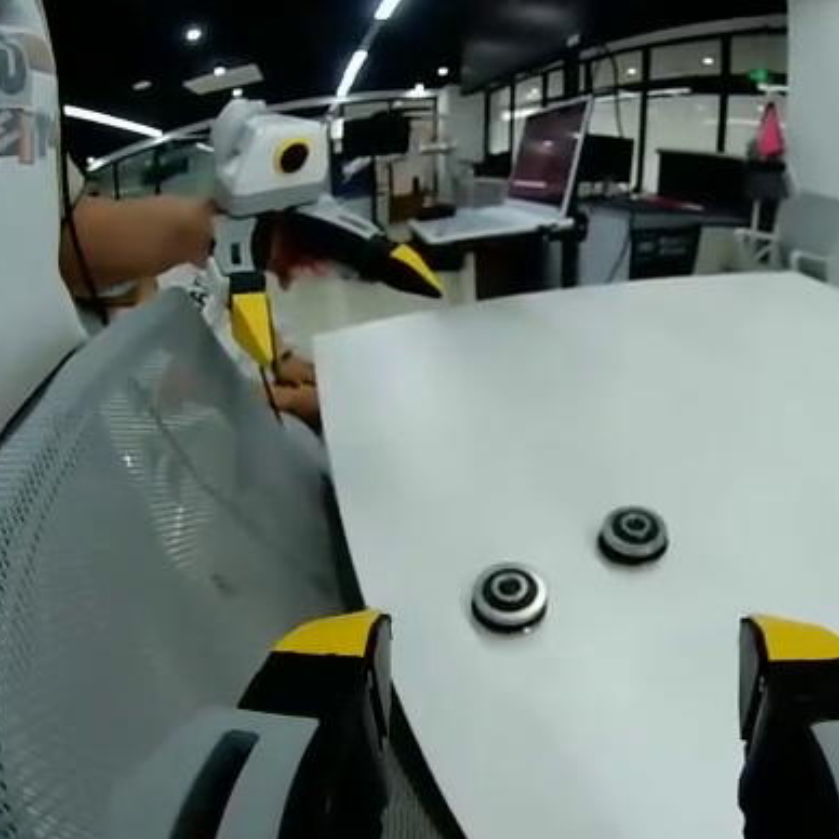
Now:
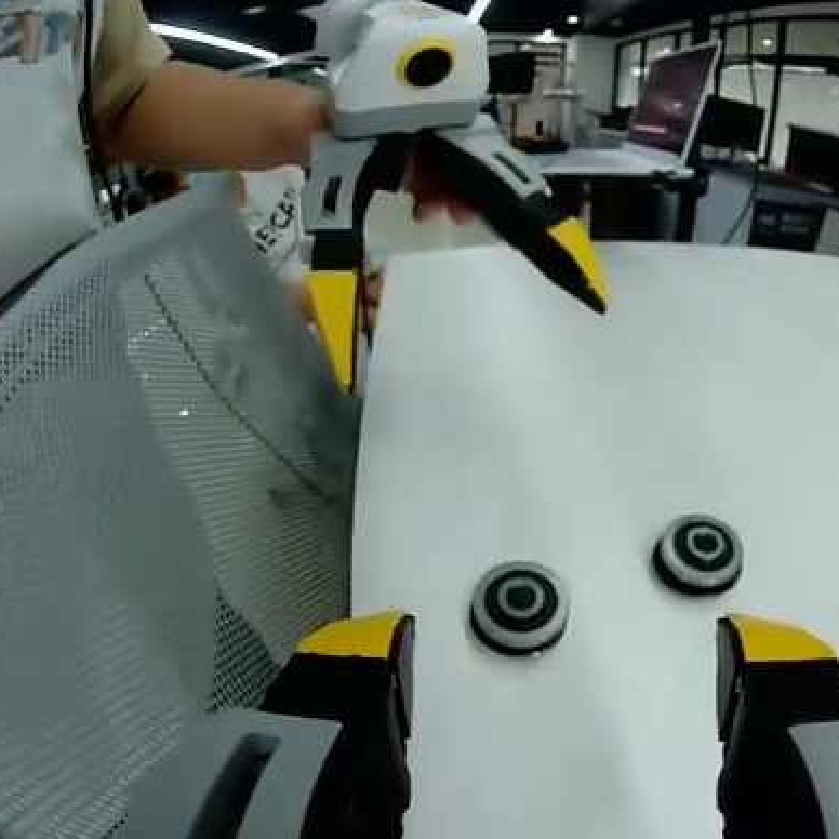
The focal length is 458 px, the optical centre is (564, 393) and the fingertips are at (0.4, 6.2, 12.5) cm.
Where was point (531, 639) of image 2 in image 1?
[522, 617]
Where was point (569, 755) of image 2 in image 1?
[558, 717]
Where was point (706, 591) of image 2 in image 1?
[643, 560]
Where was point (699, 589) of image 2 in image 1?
[638, 558]
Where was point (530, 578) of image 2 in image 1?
[514, 573]
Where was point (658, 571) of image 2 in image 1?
[603, 551]
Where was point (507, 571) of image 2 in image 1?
[496, 571]
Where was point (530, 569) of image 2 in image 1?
[513, 567]
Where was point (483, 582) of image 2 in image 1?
[479, 581]
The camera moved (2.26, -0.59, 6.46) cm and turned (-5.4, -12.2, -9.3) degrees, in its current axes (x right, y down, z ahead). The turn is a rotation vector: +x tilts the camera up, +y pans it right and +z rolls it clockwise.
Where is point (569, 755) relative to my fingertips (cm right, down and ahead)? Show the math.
In image 1: (558, 717)
Lens distortion: too large to triangulate
Depth by eye ~ 13.8 cm
Right of the camera ~ 0.2 cm
Down from the camera ~ 14.1 cm
From the fingertips = (right, down, depth) - fingertips = (0.2, 14.1, 13.8) - (0.4, 6.2, 12.5) = (-0.2, 7.9, 1.3) cm
Between the fingers? no
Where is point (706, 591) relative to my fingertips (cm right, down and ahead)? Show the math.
In image 1: (643, 560)
Lens distortion: too large to triangulate
Depth by eye ~ 19.4 cm
Right of the camera ~ 6.6 cm
Down from the camera ~ 9.3 cm
From the fingertips = (right, down, depth) - fingertips = (6.6, 9.3, 19.4) - (0.4, 6.2, 12.5) = (6.2, 3.1, 6.9) cm
Between the fingers? no
